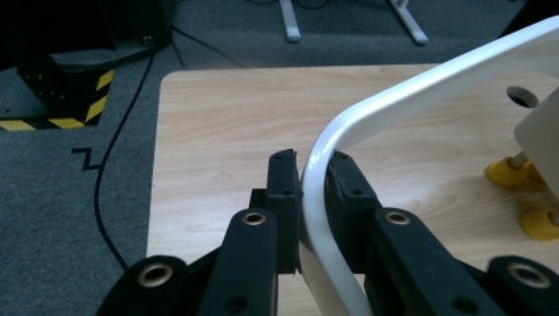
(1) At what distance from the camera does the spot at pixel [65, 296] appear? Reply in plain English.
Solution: Around 77.1 centimetres.
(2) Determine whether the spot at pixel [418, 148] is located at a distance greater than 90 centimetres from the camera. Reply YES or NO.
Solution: NO
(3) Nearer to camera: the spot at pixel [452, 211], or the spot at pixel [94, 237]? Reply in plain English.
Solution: Closer: the spot at pixel [452, 211]
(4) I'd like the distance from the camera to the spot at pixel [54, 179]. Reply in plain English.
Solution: Somewhere near 94.6 centimetres.
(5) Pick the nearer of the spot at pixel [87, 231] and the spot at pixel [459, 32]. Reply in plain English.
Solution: The spot at pixel [87, 231], by the look of it.
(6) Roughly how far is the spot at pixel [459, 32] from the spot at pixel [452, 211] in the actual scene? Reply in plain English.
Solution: ~189.6 centimetres
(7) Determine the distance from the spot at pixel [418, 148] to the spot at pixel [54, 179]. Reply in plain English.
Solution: Close to 109.9 centimetres.
